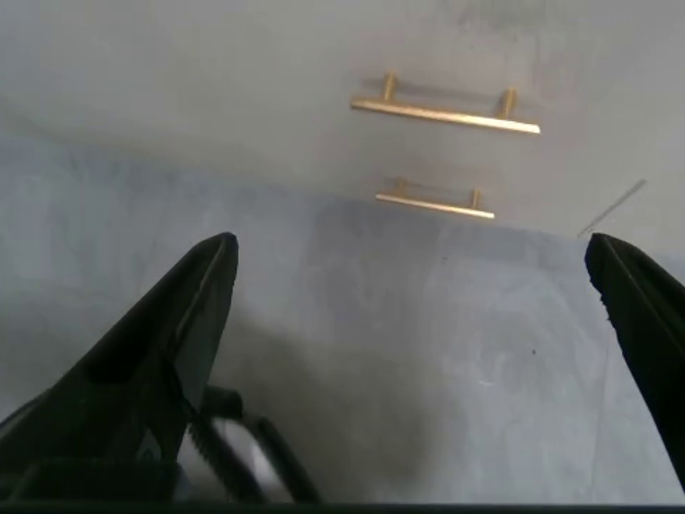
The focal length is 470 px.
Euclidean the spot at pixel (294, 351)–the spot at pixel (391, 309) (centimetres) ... 17.2
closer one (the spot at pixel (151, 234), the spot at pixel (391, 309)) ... spot at pixel (391, 309)
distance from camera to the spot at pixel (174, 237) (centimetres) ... 85.4
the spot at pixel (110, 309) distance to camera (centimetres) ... 85.0
